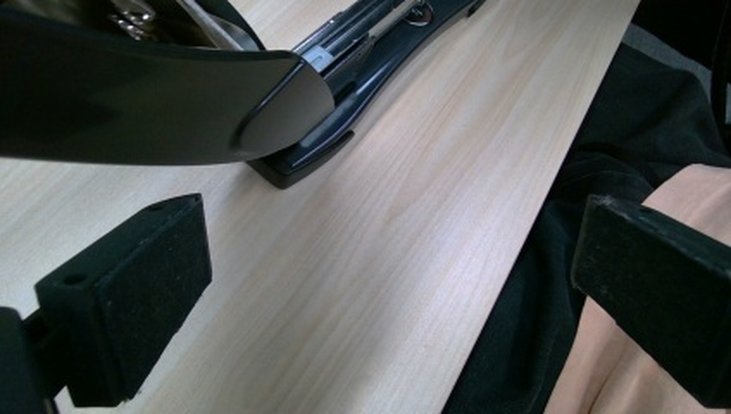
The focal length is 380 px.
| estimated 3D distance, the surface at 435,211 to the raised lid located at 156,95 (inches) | 5.9 |
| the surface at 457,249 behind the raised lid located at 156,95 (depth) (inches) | 4.7 |
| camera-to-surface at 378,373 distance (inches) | 6.6 |
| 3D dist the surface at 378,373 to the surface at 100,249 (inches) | 5.2 |
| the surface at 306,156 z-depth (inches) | 7.3 |
